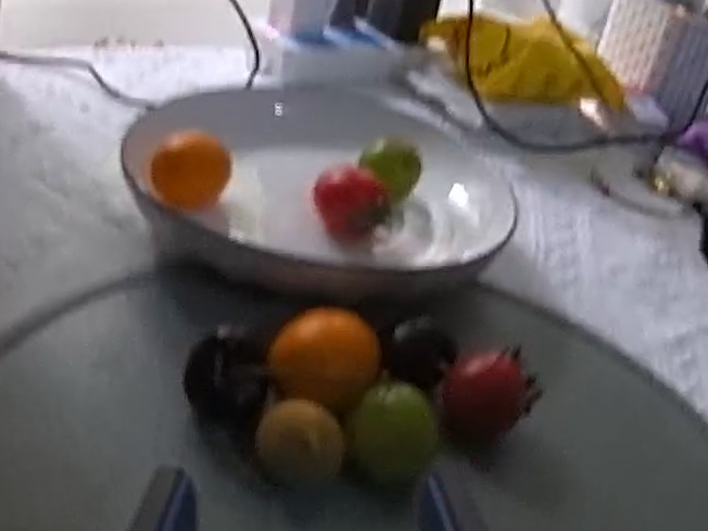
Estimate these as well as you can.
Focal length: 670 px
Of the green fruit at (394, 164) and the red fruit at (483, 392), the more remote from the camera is the green fruit.
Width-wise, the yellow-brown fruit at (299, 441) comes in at 2.6 cm.
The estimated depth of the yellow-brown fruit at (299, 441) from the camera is 17.9 cm.
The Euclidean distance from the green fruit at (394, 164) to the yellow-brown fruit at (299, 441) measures 16.4 cm.
